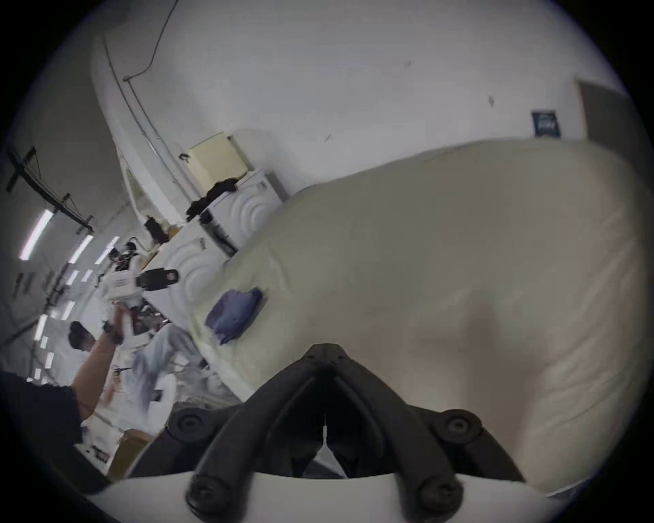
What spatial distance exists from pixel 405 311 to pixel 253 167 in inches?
69.30

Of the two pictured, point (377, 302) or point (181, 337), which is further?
point (181, 337)

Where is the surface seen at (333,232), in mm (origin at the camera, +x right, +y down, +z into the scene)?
(21, -96, 616)

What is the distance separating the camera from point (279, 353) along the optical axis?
35.9cm

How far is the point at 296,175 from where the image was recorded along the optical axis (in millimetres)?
1419

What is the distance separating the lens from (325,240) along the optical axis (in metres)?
0.600

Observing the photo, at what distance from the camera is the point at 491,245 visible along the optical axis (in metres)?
0.275

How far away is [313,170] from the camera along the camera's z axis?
131.3cm

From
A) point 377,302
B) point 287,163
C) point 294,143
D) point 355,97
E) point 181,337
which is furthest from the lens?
point 287,163

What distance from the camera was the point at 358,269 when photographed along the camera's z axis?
42.5cm

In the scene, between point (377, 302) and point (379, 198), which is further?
point (379, 198)

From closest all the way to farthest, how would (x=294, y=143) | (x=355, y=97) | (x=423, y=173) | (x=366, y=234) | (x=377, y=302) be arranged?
(x=377, y=302) → (x=366, y=234) → (x=423, y=173) → (x=355, y=97) → (x=294, y=143)

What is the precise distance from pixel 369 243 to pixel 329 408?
426 millimetres

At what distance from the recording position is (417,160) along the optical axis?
30.25 inches

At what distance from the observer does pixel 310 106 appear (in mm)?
942

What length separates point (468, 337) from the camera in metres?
0.207

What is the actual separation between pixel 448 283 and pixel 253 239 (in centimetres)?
102.5

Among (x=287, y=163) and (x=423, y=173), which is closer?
(x=423, y=173)

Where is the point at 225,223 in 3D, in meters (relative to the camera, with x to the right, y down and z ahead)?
(-0.672, -0.256, 1.154)

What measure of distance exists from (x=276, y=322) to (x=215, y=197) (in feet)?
3.695

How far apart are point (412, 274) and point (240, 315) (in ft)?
1.403

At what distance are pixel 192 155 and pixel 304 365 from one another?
5.555 ft

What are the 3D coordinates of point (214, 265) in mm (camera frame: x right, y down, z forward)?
(-711, 23, 1094)
